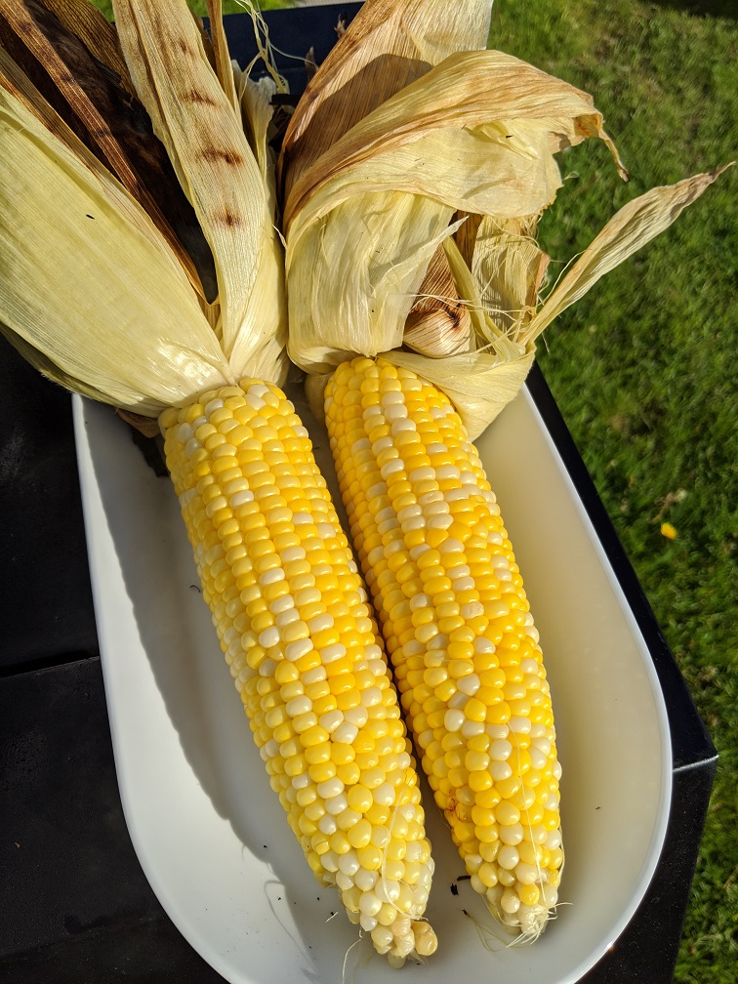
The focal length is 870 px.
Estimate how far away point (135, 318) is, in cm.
27.2
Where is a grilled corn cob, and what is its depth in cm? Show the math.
Location: (455, 630)
Edge pixels: (376, 362), (537, 933)
Apparent size = √((537 − 376)² + (933 − 362)²) = 593 px
Actual size ≈ 17.6 cm
Depth = focal length × actual size ÷ apparent size = 870 × 17.6 ÷ 593 = 25.8 cm
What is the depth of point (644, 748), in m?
0.252
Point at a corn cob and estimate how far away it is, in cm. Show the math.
Location: (306, 651)
Edge pixels: (216, 391), (404, 955)
Apparent size = √((404 − 216)² + (955 − 391)²) = 595 px
Actual size ≈ 17.3 cm
Depth = focal length × actual size ÷ apparent size = 870 × 17.3 ÷ 595 = 25.3 cm
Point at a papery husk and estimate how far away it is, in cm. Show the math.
Location: (453, 132)
Edge pixels: (293, 185), (594, 108)
Apparent size = √((594 − 293)² + (185 − 108)²) = 311 px
Actual size ≈ 9.7 cm
Depth = focal length × actual size ÷ apparent size = 870 × 9.7 ÷ 311 = 27.1 cm
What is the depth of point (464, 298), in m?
0.302
